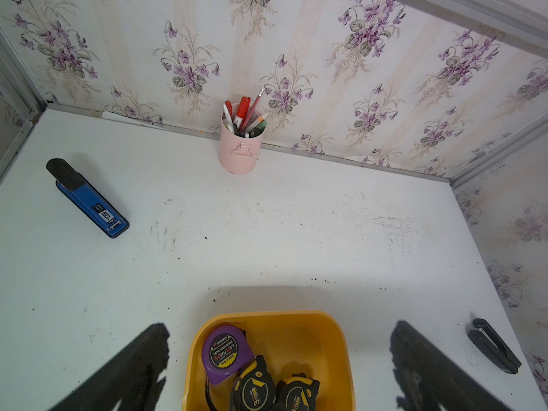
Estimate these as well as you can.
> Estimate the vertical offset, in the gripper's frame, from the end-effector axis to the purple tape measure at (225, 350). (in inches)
down by 10.2 in
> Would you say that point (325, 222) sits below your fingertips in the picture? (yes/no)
no
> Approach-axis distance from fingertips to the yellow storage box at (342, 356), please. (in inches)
6.6 in
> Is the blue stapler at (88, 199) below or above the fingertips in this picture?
above
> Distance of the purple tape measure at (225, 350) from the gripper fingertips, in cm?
31.5 cm
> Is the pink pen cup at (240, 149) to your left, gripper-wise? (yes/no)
yes
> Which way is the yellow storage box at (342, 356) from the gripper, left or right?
right
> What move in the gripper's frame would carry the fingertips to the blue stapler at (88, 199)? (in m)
left by 0.322 m, then down by 0.082 m, then forward by 0.287 m
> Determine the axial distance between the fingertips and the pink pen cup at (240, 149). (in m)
0.405 m
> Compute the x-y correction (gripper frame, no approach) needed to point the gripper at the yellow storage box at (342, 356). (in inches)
right by 4.0 in, then down by 11.4 in
